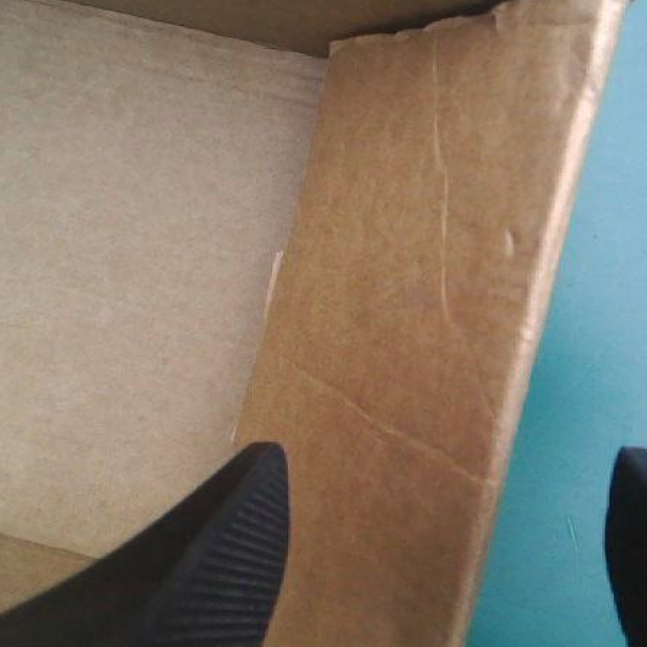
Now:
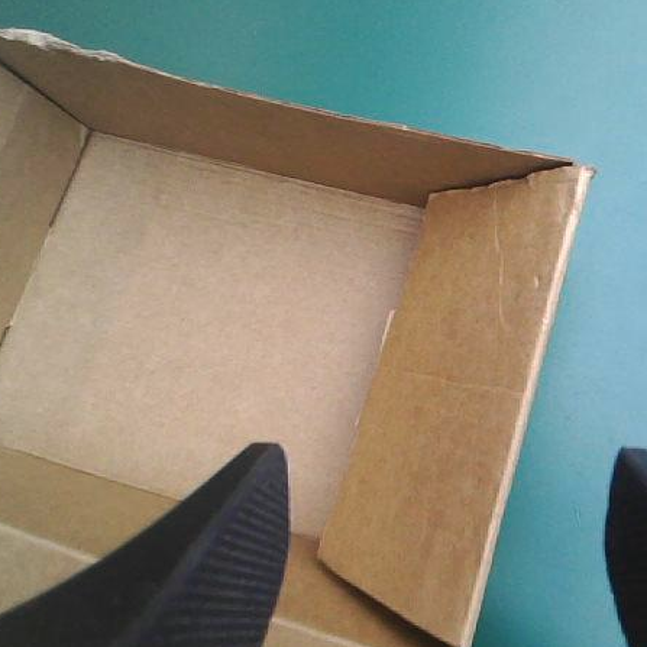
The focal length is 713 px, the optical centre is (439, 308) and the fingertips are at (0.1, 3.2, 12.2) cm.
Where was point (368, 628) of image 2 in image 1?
out of view
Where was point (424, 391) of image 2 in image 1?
[323, 415]
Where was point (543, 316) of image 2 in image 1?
[523, 323]
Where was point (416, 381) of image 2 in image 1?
[311, 391]
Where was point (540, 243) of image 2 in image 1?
[517, 161]
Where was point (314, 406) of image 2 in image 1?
[171, 387]
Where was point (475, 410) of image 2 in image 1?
[399, 484]
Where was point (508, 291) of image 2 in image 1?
[457, 255]
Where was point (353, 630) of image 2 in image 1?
out of view
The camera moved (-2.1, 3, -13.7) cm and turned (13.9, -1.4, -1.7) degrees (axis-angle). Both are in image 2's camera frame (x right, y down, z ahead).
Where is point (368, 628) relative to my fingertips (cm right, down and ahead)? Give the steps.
Match in image 1: out of view, so can't triangulate
Depth: about 25.6 cm
Right of the camera = (x - centre x) * depth / focal length = (368 - 439) * 25.6 / 713 = -2.5 cm
Down from the camera = (y - centre y) * depth / focal length = (628 - 308) * 25.6 / 713 = 11.5 cm
From the fingertips = (right, down, depth) - fingertips = (-2.5, 11.5, 25.6) - (0.1, 3.2, 12.2) = (-2.6, 8.3, 13.4) cm
Between the fingers? no
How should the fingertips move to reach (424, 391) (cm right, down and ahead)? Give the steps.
Match in image 1: (323, 415)
Lens distortion: small
Corrected for the turn = (323, 415) rotated by (-13.9, 1.4, 1.7) degrees = (328, 598)
Disparity in y = 598 - 391 = 207 px
Pixels from centre = 598 - 308 = 290 px
Depth = (focal length * move down - pixels from centre * move ahead) / disparity = (713 * 3 - 290 * (-13.7)) / 207 = (2139 - (-3973)) / 207 = 6112 / 207 = 29.5 cm
Right of the camera = (x - centre x) * depth / focal length = (424 - 439) * 29.5 / 713 = -0.6 cm
Down from the camera = (y - centre y) * depth / focal length = (391 - 308) * 29.5 / 713 = 3.4 cm
From the fingertips = (right, down, depth) - fingertips = (-0.6, 3.4, 29.5) - (0.1, 3.2, 12.2) = (-0.7, 0.2, 17.3) cm
Between the fingers? no
